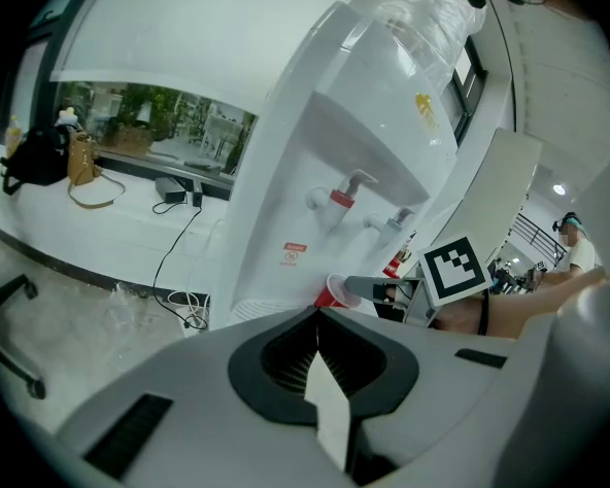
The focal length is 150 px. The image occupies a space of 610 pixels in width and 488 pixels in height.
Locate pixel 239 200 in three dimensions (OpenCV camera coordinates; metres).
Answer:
(-0.056, -0.037, 0.125)

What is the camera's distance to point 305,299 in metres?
0.303

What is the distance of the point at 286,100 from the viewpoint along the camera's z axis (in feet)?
0.288

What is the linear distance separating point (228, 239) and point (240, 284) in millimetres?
96

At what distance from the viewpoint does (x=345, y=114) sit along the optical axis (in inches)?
4.14

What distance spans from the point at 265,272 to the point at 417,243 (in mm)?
1291

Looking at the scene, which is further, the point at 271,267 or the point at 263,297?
the point at 263,297

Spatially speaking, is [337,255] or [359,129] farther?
[337,255]

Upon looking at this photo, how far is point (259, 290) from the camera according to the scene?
0.249 m

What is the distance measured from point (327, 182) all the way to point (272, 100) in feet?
0.352

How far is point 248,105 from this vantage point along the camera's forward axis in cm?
50.3

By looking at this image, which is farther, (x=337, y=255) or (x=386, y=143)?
(x=337, y=255)

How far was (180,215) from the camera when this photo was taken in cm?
43.5

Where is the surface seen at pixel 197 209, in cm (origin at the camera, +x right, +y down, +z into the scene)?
(-38.5, -11.8, 49.1)

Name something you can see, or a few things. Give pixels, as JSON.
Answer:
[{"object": "big clear water bottle", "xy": [417, 14]}]

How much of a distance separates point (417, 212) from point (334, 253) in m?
0.166

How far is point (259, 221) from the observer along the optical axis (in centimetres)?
17.1

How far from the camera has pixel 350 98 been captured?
3.72 inches
